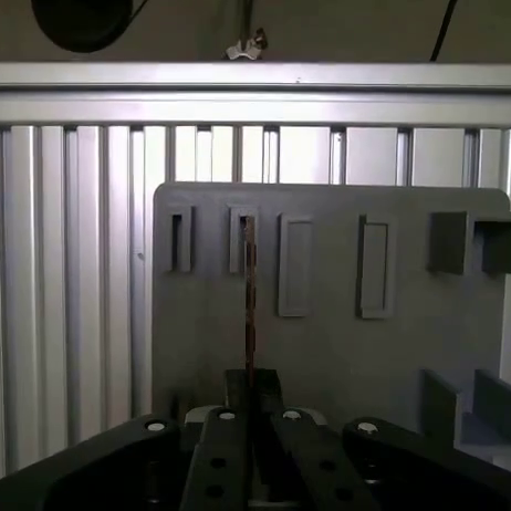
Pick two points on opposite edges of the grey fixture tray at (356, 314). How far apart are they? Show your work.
Actual span ≈ 20.5 cm
Edges: (153, 303), (501, 310)
Apparent span = √((501 − 153)² + (310 − 303)²) = 348 px
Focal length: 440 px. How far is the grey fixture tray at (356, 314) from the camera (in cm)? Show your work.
Depth = focal length × actual span / apparent span = 440 × 20.5 / 348 = 25.9 cm
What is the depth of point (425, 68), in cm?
25.2
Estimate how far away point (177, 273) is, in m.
0.254
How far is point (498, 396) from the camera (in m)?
0.237
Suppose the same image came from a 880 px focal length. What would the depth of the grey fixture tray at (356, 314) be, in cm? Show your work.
Depth = focal length × actual span / apparent span = 880 × 20.5 / 348 = 51.8 cm
